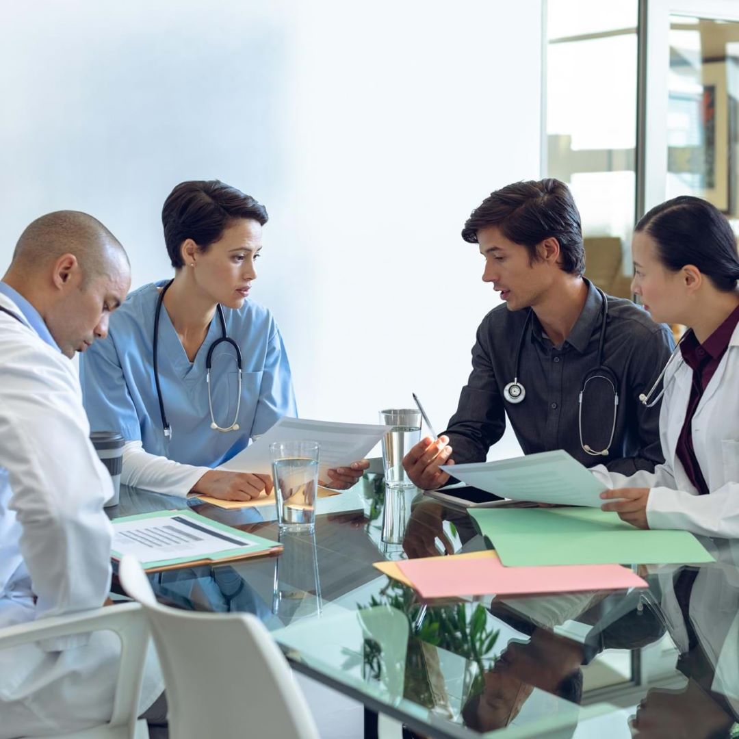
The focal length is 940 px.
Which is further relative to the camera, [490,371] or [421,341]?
[421,341]

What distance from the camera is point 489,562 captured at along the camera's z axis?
1.33 metres

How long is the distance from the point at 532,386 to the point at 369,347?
142 cm

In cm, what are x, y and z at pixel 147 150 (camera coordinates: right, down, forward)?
(-70, -69, 299)

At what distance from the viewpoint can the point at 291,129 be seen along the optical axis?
3281 mm

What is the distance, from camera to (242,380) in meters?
2.31

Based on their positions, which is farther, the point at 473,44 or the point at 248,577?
the point at 473,44

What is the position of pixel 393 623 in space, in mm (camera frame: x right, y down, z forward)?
(29, 301, 1121)

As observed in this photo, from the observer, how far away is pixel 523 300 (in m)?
2.20

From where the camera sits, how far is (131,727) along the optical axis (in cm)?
124

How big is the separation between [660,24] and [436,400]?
6.33 ft

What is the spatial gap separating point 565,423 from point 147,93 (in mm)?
1728

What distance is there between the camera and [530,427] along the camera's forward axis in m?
2.22

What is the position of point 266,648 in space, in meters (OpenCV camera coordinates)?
(-0.09, 0.24, 0.81)

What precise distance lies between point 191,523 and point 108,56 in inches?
73.2

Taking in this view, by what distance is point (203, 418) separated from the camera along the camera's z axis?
7.46 ft

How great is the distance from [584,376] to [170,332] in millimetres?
974

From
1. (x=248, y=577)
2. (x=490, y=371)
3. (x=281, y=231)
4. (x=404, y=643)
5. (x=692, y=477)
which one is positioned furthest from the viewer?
(x=281, y=231)

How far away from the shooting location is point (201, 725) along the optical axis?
1.00 m

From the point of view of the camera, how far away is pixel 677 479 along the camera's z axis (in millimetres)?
1774

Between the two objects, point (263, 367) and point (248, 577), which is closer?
point (248, 577)

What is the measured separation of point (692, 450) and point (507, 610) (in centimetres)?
78

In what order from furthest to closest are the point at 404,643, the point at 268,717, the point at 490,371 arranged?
the point at 490,371
the point at 404,643
the point at 268,717
